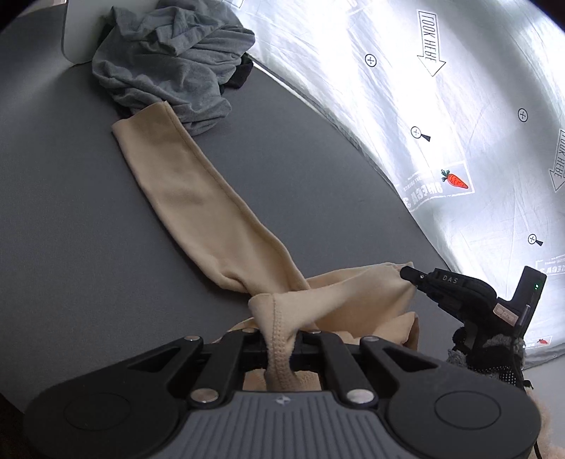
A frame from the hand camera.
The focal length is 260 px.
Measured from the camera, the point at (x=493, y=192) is 45 cm away.
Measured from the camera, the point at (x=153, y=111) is 27 cm away.
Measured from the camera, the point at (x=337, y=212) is 44 cm away.
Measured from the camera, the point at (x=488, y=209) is 48 cm away.
